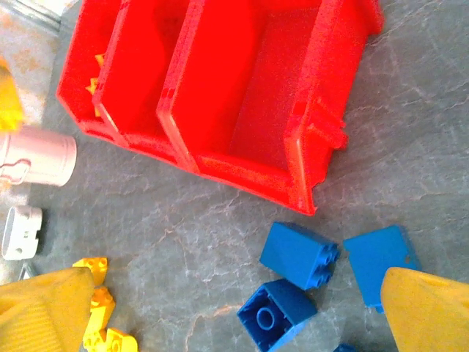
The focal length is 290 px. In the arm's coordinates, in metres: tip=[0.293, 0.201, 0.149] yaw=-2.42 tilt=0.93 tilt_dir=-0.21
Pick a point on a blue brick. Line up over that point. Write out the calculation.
Blue brick: pixel (382, 249)
Spot straight below the gripper: (343, 264)
Offset right in the image ≈ 0.022 m
Offset up in the image ≈ 0.008 m
Image right, in the arm's axes = (cos(yaw), sin(yaw)) = (cos(-2.42), sin(-2.42)) = (-0.751, -0.661)
Image up, in the arm's axes = (-sin(yaw), cos(yaw)) = (0.661, -0.751)
Move = offset right × image right + offset up × image up = 0.022 × (-0.751, -0.661) + 0.008 × (0.661, -0.751) = (-0.011, -0.021) m
Goal = tip + move = (0.293, 0.201) + (-0.011, -0.021) = (0.282, 0.180) m
Length of the move = √((-0.011)² + (-0.021)²) = 0.024 m
Lined up before moving (within 0.02 m)? 0.024 ≥ 0.02, so no
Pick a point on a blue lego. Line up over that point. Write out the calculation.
Blue lego: pixel (297, 253)
Spot straight below the gripper: (343, 264)
Offset right in the image ≈ -0.029 m
Offset up in the image ≈ 0.006 m
Image right, in the arm's axes = (cos(yaw), sin(yaw)) = (cos(-2.42), sin(-2.42)) = (-0.751, -0.661)
Image up, in the arm's axes = (-sin(yaw), cos(yaw)) = (0.661, -0.751)
Move = offset right × image right + offset up × image up = -0.029 × (-0.751, -0.661) + 0.006 × (0.661, -0.751) = (0.026, 0.015) m
Goal = tip + move = (0.293, 0.201) + (0.026, 0.015) = (0.319, 0.216) m
Length of the move = √(0.026² + 0.015²) = 0.030 m
Lined up before moving (within 0.02 m)? 0.030 ≥ 0.02, so no
